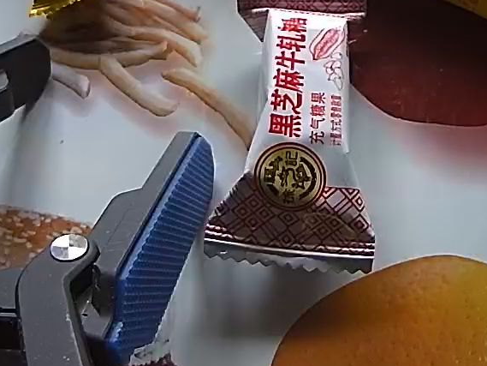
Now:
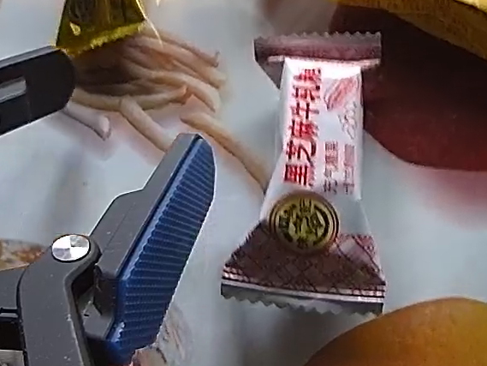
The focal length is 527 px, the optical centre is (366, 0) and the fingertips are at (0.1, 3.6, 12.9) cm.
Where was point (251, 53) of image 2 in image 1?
[233, 6]
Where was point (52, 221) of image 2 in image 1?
[28, 180]
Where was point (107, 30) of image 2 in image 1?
out of view
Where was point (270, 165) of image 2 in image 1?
[253, 119]
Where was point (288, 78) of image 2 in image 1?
[272, 28]
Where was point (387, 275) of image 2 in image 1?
[376, 231]
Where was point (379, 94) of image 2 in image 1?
[364, 46]
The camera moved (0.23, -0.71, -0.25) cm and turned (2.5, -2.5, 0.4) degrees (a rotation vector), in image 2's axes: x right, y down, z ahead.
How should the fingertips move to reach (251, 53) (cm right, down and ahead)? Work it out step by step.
Same point in image 1: (233, 6)
Lens distortion: small
Corrected for the turn = (233, 6) rotated by (-2.5, 2.5, -0.4) degrees = (257, 30)
Shift in y = 30 - 53 = -23 px
Pixels from centre = 30 - 0 = 30 px
Depth = (focal length * move down - pixels from centre * move ahead) / shift = (527 * (-0.71) - 30 * (-0.25)) / (-23) = (-374.17 - (-7.5)) / (-23) = -366.67 / (-23) = 15.9 cm
Right of the camera = (x - centre x) * depth / focal length = (251 - 366) * 15.9 / 527 = -3.5 cm
Down from the camera = (y - centre y) * depth / focal length = (53 - 0) * 15.9 / 527 = 1.6 cm
From the fingertips = (right, down, depth) - fingertips = (-3.5, 1.6, 15.9) - (0.1, 3.6, 12.9) = (-3.6, -2.0, 3.0) cm
Would closing now pinch that exact spot? no
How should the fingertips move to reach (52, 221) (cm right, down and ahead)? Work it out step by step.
Same point in image 1: (28, 180)
Lens distortion: too large to triangulate
Estimated depth ~ 12.0 cm
Right of the camera ~ -8.8 cm
Down from the camera ~ 6.2 cm
From the fingertips = (right, down, depth) - fingertips = (-8.8, 6.2, 12.0) - (0.1, 3.6, 12.9) = (-8.9, 2.6, -0.9) cm
Would closing now pinch that exact spot? no
